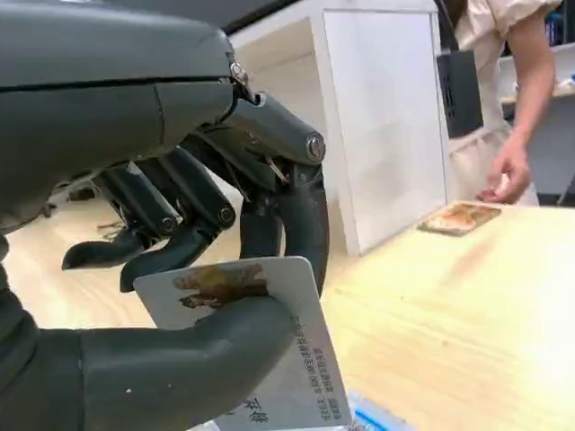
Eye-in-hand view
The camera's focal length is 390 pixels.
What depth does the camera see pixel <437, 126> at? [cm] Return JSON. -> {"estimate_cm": 45.0}
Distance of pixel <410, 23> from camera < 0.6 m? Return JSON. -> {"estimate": true}
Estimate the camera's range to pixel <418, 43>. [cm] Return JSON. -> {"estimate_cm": 40.9}
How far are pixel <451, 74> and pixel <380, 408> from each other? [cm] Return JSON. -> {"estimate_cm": 24.5}
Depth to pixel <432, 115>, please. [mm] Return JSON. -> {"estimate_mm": 441}
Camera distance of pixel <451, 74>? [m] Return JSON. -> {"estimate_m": 0.298}
